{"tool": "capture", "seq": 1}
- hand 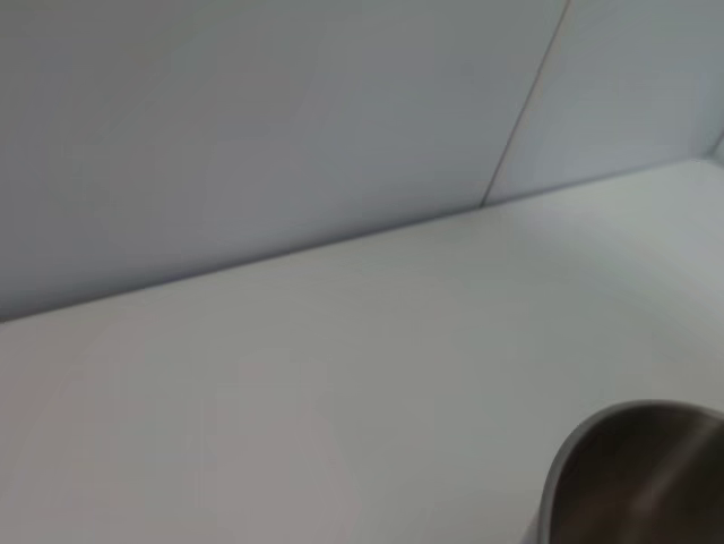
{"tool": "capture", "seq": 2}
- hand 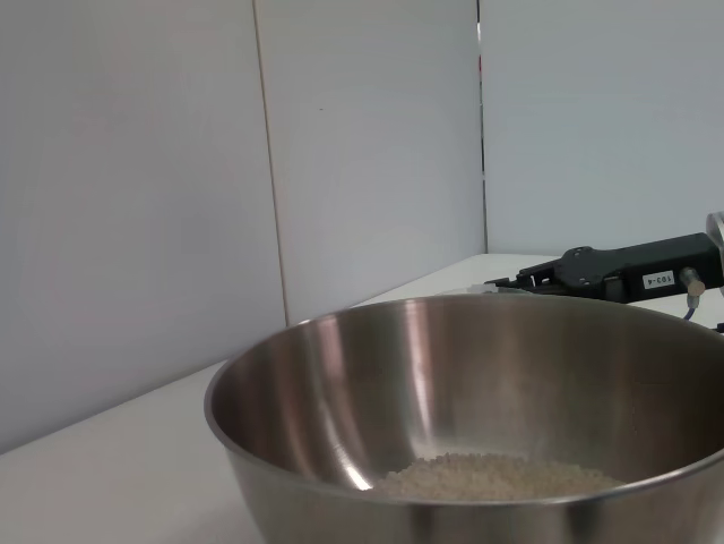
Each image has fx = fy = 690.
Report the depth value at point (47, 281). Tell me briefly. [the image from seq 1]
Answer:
The camera is separated from point (47, 281) by 14 in.
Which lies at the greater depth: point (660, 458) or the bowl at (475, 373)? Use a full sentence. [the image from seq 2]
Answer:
Looking at point (660, 458) and the bowl at (475, 373), the one further back is the bowl at (475, 373).
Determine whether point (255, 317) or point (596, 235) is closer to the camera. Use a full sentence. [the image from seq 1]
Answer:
Between point (255, 317) and point (596, 235), the one that comes first in depth is point (255, 317).
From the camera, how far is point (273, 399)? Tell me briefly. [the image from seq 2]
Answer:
Point (273, 399) has a depth from the camera of 13 in.
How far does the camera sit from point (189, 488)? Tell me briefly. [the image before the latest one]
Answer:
The camera sees point (189, 488) at a depth of 11 in.
